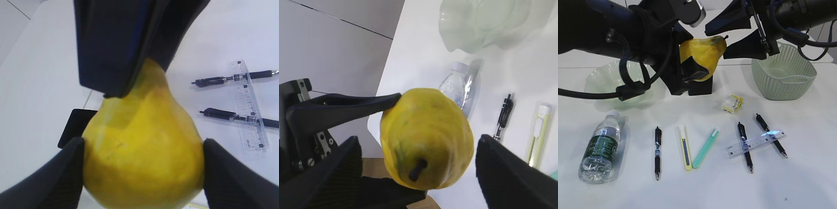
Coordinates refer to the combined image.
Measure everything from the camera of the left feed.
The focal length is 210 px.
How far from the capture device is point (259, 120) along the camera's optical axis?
1.060 feet

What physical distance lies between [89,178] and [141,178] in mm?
26

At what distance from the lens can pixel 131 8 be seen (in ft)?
0.211

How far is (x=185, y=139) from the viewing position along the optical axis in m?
0.098

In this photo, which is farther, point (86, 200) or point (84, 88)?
point (84, 88)

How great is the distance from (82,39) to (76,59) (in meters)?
0.611

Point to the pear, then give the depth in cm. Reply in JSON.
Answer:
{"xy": [144, 161], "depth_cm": 8.9}

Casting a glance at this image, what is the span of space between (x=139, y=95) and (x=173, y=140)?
2.5cm

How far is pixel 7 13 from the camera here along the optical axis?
898 mm

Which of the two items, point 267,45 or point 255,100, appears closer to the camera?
point 255,100

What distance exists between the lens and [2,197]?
6.8 cm

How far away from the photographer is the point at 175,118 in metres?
0.101

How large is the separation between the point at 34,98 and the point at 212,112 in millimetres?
542

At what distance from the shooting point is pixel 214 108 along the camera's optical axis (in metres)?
0.370

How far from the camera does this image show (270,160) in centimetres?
29.9

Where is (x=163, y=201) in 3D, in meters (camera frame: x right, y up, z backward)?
(0.010, -0.043, -0.090)

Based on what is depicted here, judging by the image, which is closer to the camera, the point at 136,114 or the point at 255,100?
the point at 136,114

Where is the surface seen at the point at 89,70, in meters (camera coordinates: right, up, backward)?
(-0.020, 0.010, -0.084)
